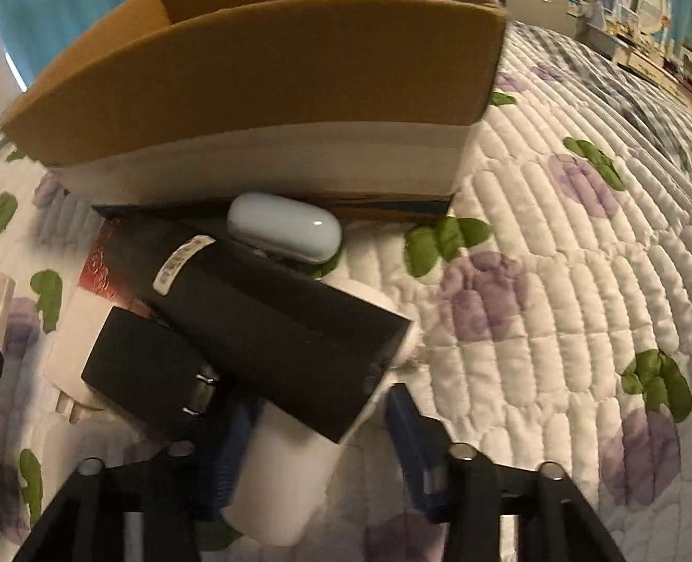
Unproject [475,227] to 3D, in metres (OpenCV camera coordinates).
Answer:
(0.062, -0.026, 0.145)

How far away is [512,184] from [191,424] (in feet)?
0.580

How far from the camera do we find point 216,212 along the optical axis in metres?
0.140

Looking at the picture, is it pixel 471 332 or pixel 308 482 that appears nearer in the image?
pixel 308 482

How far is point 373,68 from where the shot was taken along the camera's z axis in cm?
7.4

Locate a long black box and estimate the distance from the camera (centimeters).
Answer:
[271, 319], 8.6 centimeters

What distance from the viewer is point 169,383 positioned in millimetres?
91

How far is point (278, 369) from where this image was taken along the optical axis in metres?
0.081

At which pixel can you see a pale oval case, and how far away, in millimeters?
[284,228], 120 millimeters

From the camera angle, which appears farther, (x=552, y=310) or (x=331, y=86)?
(x=552, y=310)

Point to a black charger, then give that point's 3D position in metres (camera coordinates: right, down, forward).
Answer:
(146,366), at (-0.069, 0.029, 0.094)

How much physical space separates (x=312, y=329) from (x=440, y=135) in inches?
2.89

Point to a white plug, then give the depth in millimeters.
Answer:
(73, 351), 105 millimeters

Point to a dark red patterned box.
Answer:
(104, 267)

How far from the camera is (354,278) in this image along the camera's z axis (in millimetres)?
148

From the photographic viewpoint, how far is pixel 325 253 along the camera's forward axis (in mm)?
124

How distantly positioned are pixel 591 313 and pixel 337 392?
11.5 centimetres

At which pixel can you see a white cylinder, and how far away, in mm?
(287, 476), 85 mm

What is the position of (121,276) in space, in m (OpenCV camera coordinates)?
(-0.097, -0.004, 0.115)

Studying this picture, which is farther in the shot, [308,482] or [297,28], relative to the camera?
[308,482]

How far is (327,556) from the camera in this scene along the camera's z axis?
8.2 cm

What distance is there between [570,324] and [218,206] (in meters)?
0.164

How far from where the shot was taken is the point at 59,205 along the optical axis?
0.535ft
